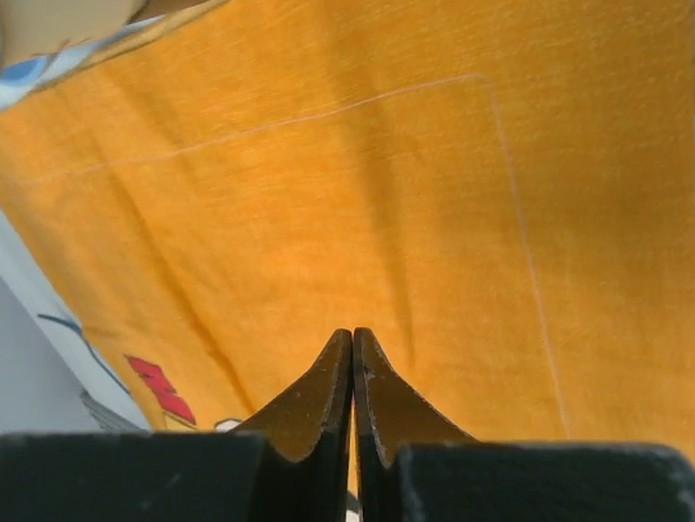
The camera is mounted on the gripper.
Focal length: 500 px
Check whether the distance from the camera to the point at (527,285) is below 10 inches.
yes
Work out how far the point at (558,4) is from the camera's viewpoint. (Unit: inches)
4 inches
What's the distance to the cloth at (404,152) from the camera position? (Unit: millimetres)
157 millimetres
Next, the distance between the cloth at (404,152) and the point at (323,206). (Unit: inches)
2 inches
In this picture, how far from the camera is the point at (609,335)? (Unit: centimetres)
15 centimetres
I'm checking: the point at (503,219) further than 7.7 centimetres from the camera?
yes
